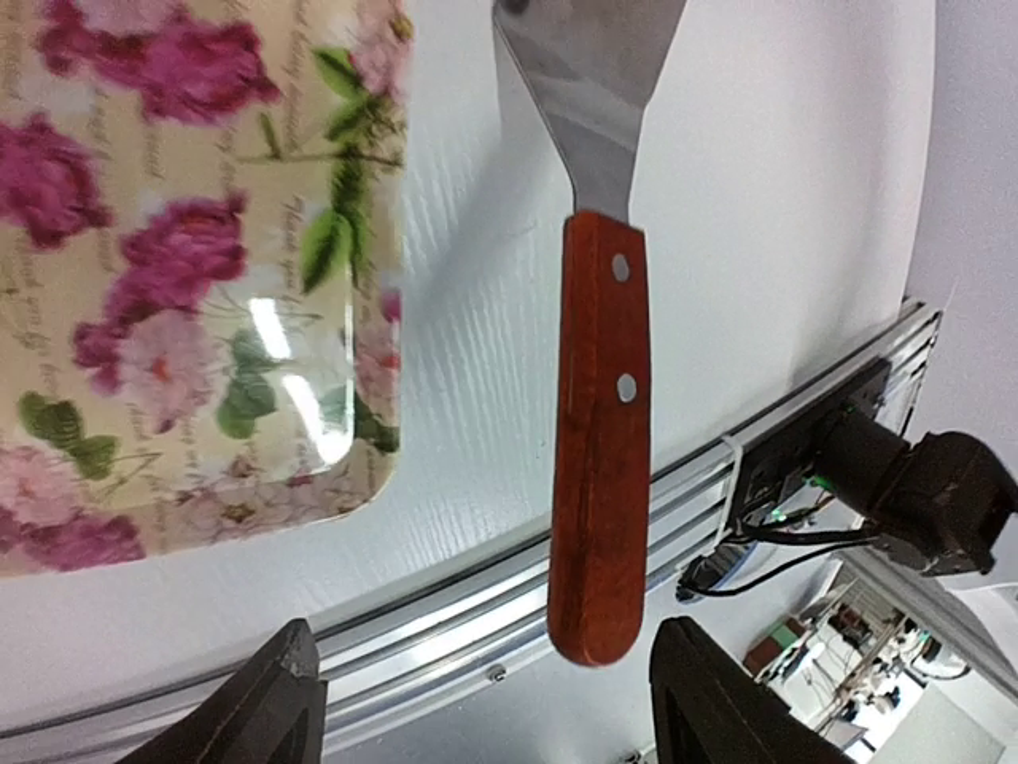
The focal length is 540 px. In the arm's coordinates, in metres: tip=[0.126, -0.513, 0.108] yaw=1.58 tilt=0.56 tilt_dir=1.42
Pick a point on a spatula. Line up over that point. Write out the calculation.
Spatula: pixel (589, 56)
Where the gripper would land: (331, 402)
Offset right in the image ≈ 0.097 m
Offset up in the image ≈ 0.103 m
Image right, in the arm's axes = (cos(yaw), sin(yaw)) = (cos(1.58), sin(1.58)) = (-0.009, 1.000)
Image up, in the arm's axes = (-sin(yaw), cos(yaw)) = (-1.000, -0.009)
Move = offset right × image right + offset up × image up = 0.097 × (-0.009, 1.000) + 0.103 × (-1.000, -0.009) = (-0.104, 0.096) m
Target = tip + move = (0.126, -0.513) + (-0.104, 0.096) = (0.022, -0.417) m
Length of the move = √((-0.104)² + 0.096²) = 0.142 m
Already lined up (within 0.02 m)? 0.142 ≥ 0.02, so no
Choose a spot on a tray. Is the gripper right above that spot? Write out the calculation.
Tray: pixel (202, 150)
Where the gripper would land: (331, 402)
Offset right in the image ≈ -0.024 m
Offset up in the image ≈ 0.082 m
Image right, in the arm's axes = (cos(yaw), sin(yaw)) = (cos(1.58), sin(1.58)) = (-0.009, 1.000)
Image up, in the arm's axes = (-sin(yaw), cos(yaw)) = (-1.000, -0.009)
Move = offset right × image right + offset up × image up = -0.024 × (-0.009, 1.000) + 0.082 × (-1.000, -0.009) = (-0.082, -0.025) m
Target = tip + move = (0.126, -0.513) + (-0.082, -0.025) = (0.044, -0.538) m
Length of the move = √((-0.082)² + (-0.025)²) = 0.086 m
Lined up (within 0.02 m)? 0.086 ≥ 0.02, so no
